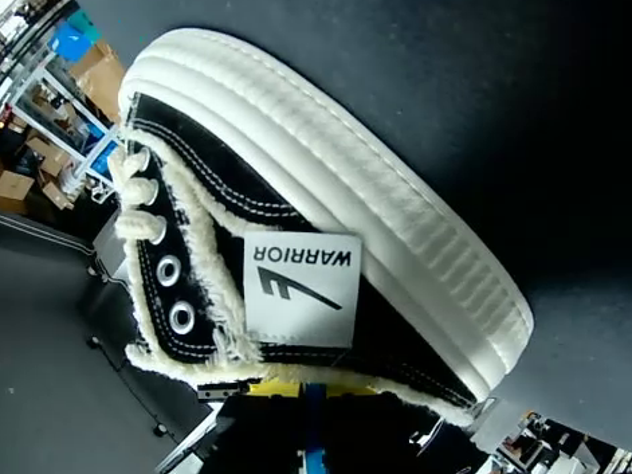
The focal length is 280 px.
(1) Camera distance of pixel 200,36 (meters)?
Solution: Its depth is about 0.086 meters.
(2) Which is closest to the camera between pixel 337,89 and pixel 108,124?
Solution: Pixel 337,89 is closer.
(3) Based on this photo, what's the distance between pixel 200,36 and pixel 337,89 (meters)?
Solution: The distance is about 0.065 meters.
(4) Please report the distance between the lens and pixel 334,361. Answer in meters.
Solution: It's about 0.080 meters away.
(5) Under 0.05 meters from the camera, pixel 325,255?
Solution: no
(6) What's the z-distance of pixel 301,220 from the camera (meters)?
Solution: About 0.082 meters.
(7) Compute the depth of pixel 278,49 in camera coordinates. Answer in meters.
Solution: It's roughly 0.079 meters from the lens.
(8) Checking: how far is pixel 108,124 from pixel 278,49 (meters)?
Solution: It comes to 2.733 meters.
